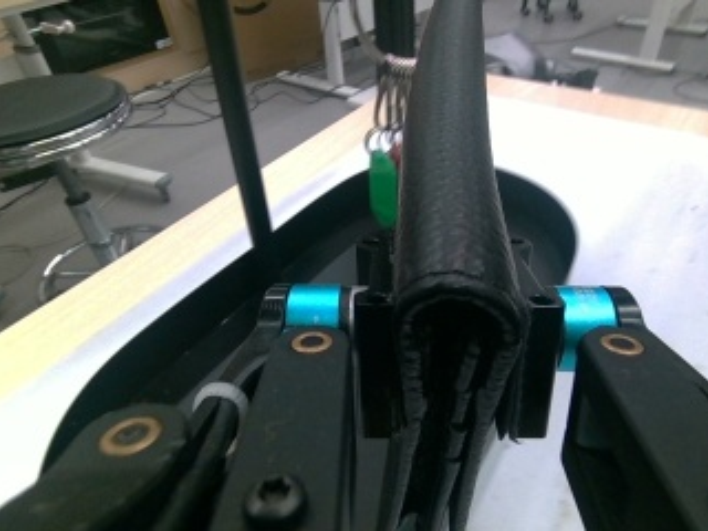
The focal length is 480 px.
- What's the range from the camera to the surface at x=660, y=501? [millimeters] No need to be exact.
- 46 mm
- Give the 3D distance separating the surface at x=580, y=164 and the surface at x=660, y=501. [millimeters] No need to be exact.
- 367 mm
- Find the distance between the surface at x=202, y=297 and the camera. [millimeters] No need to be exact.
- 246 mm
